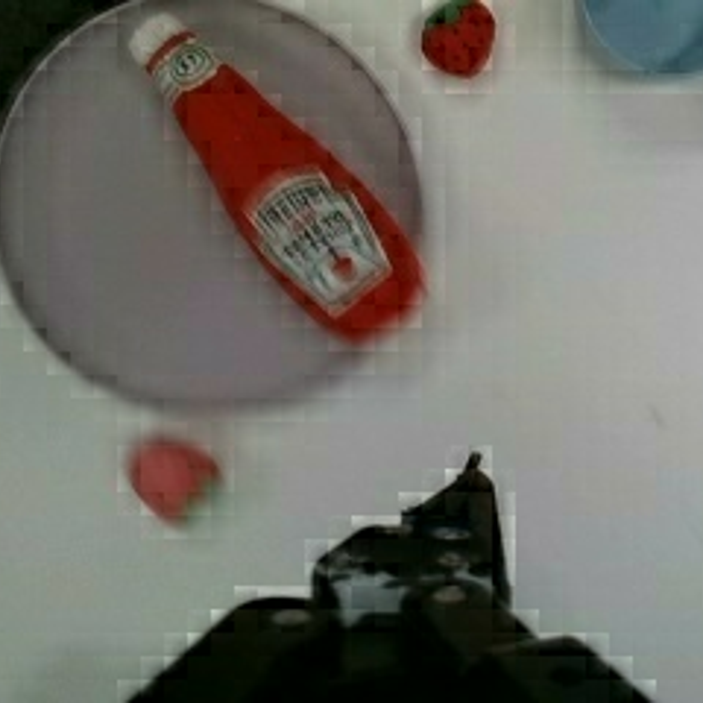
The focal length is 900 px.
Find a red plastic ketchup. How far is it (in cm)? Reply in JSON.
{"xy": [279, 203], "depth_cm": 49.5}
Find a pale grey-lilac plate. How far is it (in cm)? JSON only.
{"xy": [83, 314], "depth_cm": 52.9}
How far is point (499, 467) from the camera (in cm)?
54.5
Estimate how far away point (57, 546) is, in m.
0.538
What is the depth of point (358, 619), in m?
0.115
